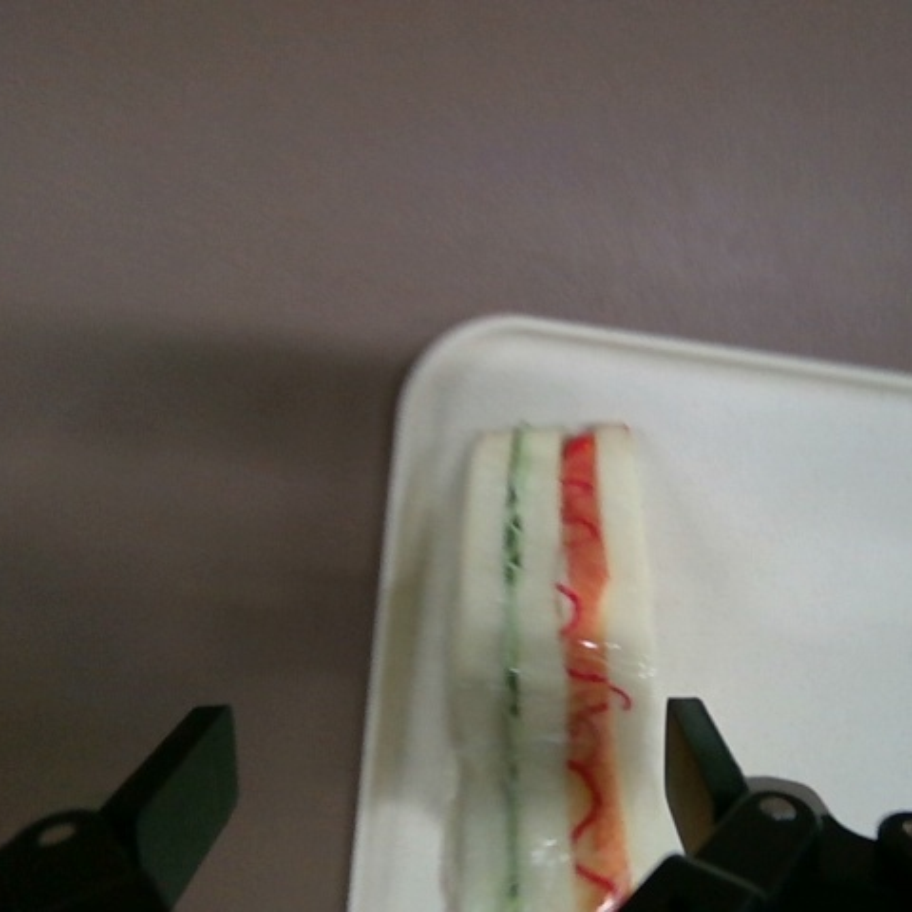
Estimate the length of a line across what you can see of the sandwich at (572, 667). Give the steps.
Real size: about 5.2 cm
Edges: (445, 676), (654, 662)
Size in pixels = sqrt((654 - 445)^2 + (676 - 662)^2) = 209 px
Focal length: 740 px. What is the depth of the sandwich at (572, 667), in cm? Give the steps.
Distance from the camera = focal length * real size / size in pixels = 740 * 5.2 / 209 = 18.4 cm
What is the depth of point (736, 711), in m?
0.255
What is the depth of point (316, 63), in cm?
21.3
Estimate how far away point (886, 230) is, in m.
0.229
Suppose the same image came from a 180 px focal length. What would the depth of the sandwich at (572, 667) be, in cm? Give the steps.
Distance from the camera = focal length * real size / size in pixels = 180 * 5.2 / 209 = 4.5 cm
